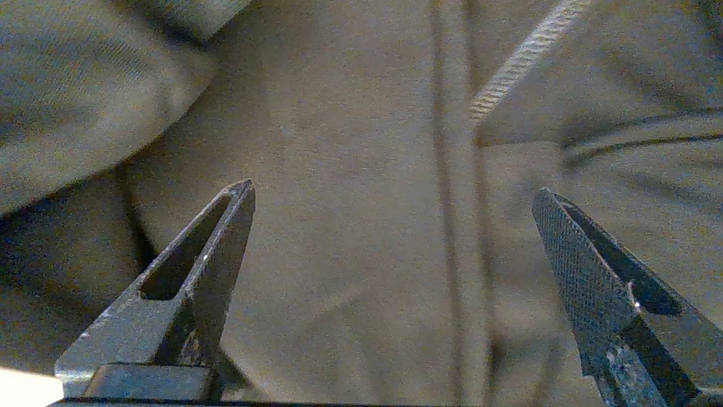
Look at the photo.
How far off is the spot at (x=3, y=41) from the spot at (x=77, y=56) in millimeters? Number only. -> 34
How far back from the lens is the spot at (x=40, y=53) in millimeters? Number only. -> 164
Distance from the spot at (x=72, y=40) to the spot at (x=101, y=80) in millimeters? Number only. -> 19
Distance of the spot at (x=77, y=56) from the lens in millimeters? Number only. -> 165
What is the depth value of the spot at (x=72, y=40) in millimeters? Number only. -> 163
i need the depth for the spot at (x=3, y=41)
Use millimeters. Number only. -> 166
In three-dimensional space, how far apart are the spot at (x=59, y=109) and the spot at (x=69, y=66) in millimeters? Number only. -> 21
